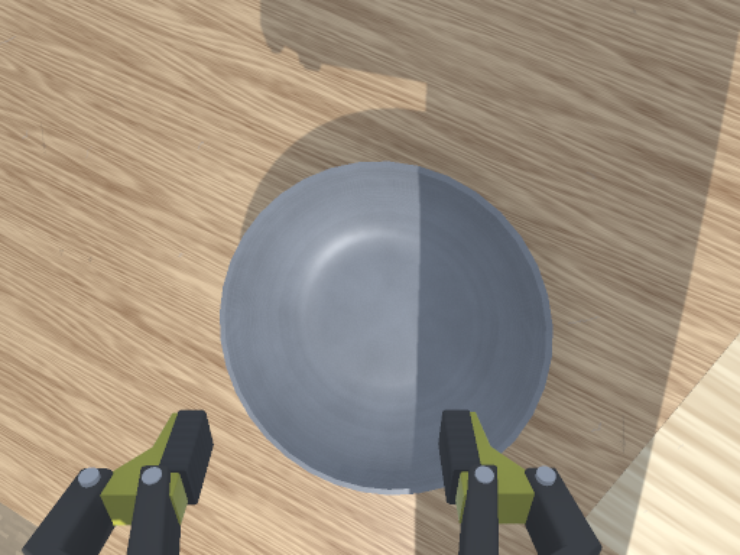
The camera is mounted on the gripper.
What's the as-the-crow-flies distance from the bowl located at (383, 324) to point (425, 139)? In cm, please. 10.3 cm
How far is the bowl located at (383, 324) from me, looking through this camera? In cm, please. 30.0 cm
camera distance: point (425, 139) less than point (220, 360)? yes
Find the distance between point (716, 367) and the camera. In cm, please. 26.9 cm
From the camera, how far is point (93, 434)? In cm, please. 35.8 cm
